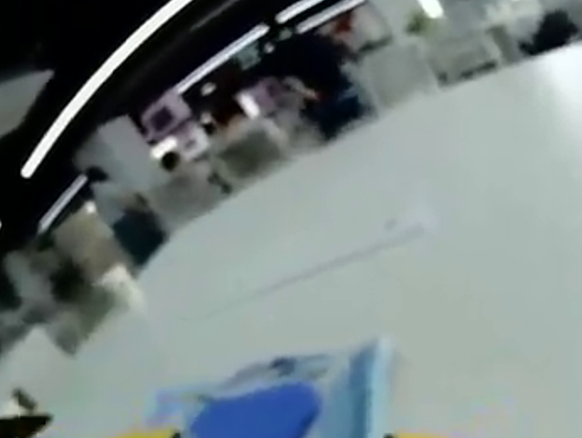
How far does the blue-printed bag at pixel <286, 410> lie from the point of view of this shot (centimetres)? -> I'd say 21 cm.
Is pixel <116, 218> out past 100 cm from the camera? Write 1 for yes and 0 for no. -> 1
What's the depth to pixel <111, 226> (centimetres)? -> Maybe 333 cm.
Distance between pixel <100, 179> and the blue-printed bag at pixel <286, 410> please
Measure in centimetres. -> 374 cm
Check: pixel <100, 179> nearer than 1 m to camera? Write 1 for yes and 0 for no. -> 0
